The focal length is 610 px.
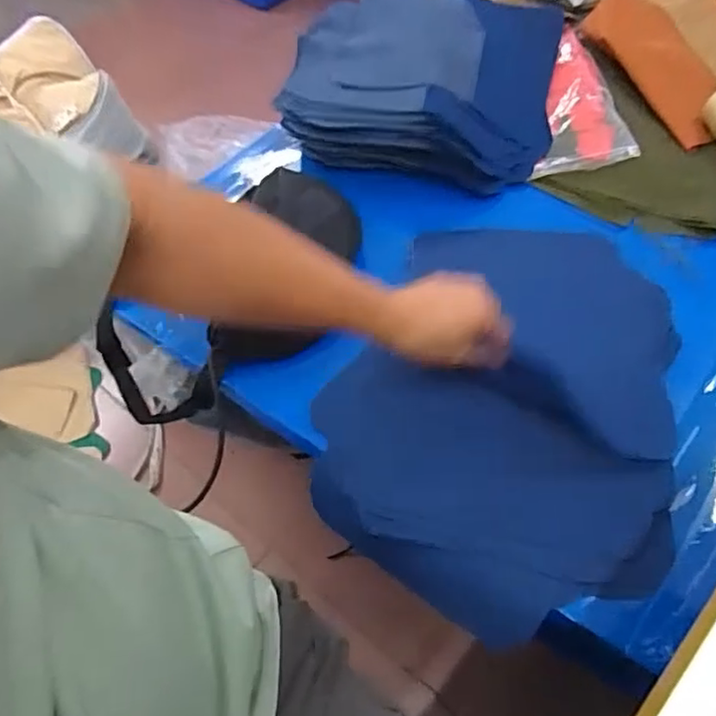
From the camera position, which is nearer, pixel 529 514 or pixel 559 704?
pixel 529 514

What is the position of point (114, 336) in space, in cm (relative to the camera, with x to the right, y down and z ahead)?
(-29.6, -2.1, 78.5)

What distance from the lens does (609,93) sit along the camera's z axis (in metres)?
0.867

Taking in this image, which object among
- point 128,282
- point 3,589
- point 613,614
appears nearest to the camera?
point 3,589

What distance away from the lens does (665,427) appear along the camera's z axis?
23.51 inches

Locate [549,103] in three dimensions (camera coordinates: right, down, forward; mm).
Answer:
(278, -355, 885)

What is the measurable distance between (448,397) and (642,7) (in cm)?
76.1

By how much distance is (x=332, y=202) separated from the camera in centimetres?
74.9

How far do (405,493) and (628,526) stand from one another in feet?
0.684

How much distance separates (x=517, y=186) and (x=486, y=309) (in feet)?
1.259

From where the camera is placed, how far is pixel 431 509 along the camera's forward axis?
0.561 metres

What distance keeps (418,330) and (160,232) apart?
20.9 centimetres

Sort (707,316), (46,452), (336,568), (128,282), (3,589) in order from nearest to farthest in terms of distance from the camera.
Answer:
1. (3,589)
2. (46,452)
3. (128,282)
4. (707,316)
5. (336,568)

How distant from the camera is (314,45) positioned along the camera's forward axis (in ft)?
2.967

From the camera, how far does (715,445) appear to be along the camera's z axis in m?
0.582

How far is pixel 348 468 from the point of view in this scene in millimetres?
608

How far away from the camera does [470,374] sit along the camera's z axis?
0.599 m

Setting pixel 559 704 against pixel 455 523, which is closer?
pixel 455 523

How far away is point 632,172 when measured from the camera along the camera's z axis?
2.668 feet

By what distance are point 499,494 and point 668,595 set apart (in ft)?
0.560

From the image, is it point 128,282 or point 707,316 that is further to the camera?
point 707,316

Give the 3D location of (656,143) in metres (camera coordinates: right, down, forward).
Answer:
(0.417, -0.291, 0.844)

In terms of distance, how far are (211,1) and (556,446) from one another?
212.1 cm
